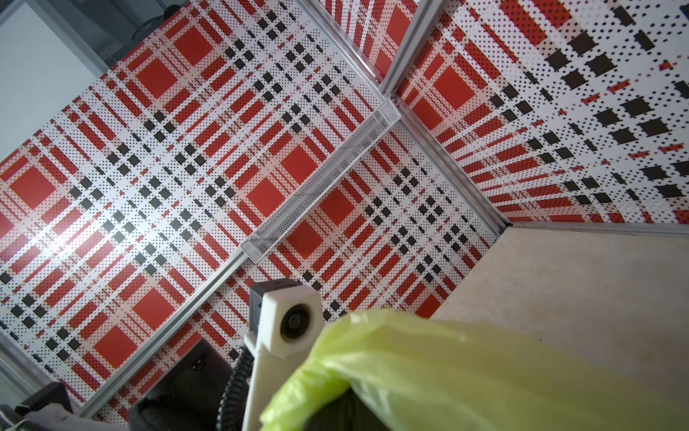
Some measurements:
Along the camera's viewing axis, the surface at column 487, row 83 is 17 inches out.
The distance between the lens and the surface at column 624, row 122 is 13 inches.
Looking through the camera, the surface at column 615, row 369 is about 11 inches away.
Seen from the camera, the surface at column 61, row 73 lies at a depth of 24 inches.
